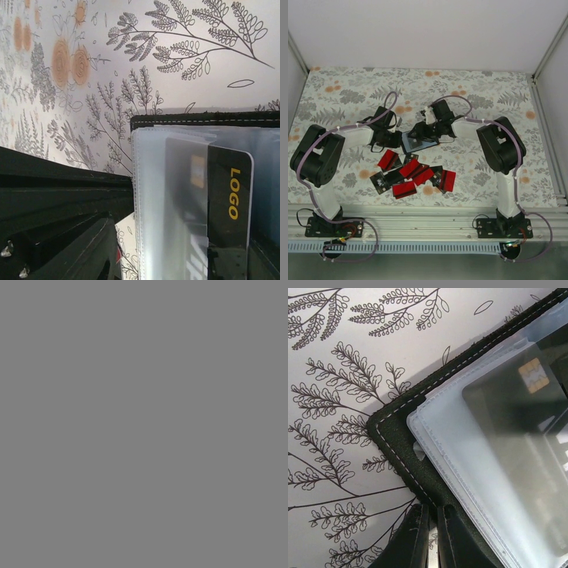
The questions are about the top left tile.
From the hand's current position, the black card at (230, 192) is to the right.
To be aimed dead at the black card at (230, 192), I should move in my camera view up.
